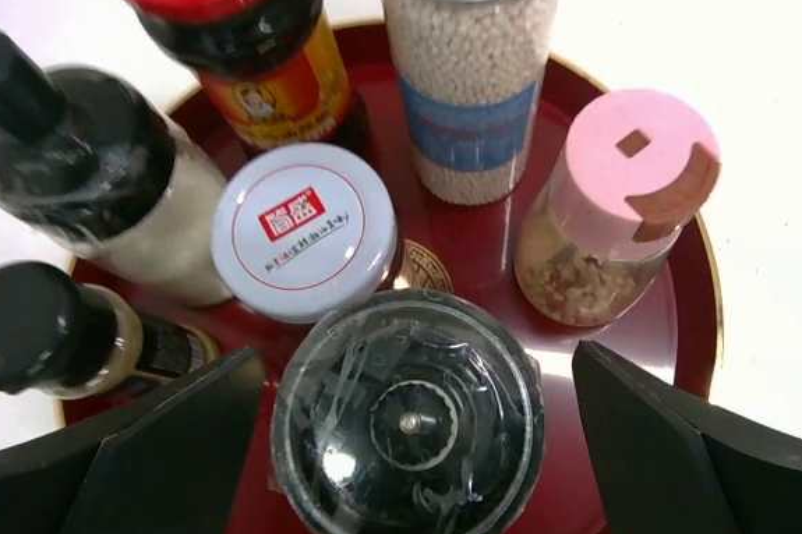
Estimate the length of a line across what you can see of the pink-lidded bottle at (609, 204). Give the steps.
Real span ≈ 4.5 cm
Edge pixels: (554, 169), (671, 245)
Span in pixels = √((671 - 554)² + (245 - 169)²) = 140 px
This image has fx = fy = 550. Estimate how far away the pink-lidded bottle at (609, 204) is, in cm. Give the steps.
Depth = focal length × real span / span in pixels = 550 × 4.5 / 140 = 17.7 cm
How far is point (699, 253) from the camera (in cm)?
24.4
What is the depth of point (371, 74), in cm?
30.5
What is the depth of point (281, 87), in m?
0.208
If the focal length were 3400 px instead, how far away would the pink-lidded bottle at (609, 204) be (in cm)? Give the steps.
Depth = focal length × real span / span in pixels = 3400 × 4.5 / 140 = 109.3 cm
